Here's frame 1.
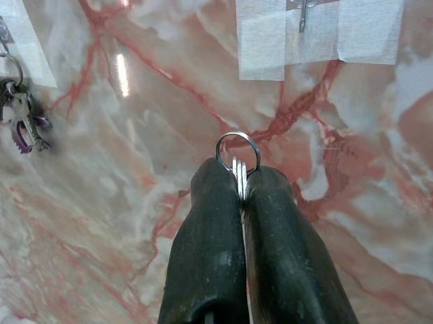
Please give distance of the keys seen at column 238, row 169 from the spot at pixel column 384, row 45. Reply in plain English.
In the real scene, the keys seen at column 238, row 169 and the spot at pixel column 384, row 45 are separated by 13.1 centimeters, point to point.
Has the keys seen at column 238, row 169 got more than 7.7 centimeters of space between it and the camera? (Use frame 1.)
yes
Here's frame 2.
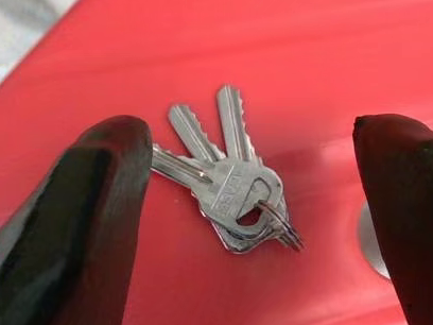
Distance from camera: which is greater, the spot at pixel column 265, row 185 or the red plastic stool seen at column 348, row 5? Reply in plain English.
For the spot at pixel column 265, row 185 versus the red plastic stool seen at column 348, row 5, the deeper object is the red plastic stool seen at column 348, row 5.
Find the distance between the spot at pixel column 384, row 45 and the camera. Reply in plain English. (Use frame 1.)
The estimated depth of the spot at pixel column 384, row 45 from the camera is 16.4 centimeters.
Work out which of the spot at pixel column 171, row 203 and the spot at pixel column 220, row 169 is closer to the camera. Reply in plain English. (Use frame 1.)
Of the spot at pixel column 171, row 203 and the spot at pixel column 220, row 169, the camera is closer to the spot at pixel column 220, row 169.
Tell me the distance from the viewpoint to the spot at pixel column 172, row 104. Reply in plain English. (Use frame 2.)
The spot at pixel column 172, row 104 appears at a camera distance of 12.8 centimeters.
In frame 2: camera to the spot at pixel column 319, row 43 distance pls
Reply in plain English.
The spot at pixel column 319, row 43 sits 13.5 centimeters from the camera.
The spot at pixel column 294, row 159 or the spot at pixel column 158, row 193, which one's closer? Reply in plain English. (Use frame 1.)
Of the spot at pixel column 158, row 193 and the spot at pixel column 294, row 159, the shallower in depth is the spot at pixel column 294, row 159.
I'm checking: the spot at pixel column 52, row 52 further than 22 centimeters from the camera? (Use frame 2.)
no
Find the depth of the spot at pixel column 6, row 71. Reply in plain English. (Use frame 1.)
The z-distance from the camera to the spot at pixel column 6, row 71 is 28.8 centimeters.
